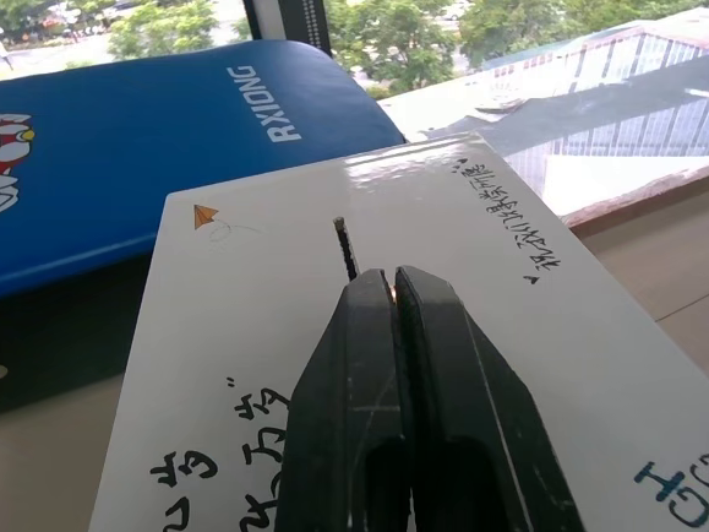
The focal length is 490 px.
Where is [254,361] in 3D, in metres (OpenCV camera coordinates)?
(-0.023, 0.022, 0.113)

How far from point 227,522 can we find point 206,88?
10.10 inches

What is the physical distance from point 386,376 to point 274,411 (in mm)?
45

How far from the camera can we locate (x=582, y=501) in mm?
88

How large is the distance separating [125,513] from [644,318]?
0.120 meters

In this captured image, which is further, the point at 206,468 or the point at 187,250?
the point at 187,250

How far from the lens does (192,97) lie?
0.911ft

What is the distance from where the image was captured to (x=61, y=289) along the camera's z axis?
0.674 feet

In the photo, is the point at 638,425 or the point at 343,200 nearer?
the point at 638,425

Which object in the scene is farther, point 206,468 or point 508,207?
point 508,207

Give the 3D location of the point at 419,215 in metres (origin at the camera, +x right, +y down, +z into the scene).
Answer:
(0.021, -0.016, 0.151)

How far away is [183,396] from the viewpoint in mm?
106

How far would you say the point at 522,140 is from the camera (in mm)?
428

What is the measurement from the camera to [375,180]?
16.7cm

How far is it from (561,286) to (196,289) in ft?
0.318

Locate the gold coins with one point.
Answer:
[393,287]

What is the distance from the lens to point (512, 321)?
0.390ft

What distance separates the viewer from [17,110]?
25.3 centimetres
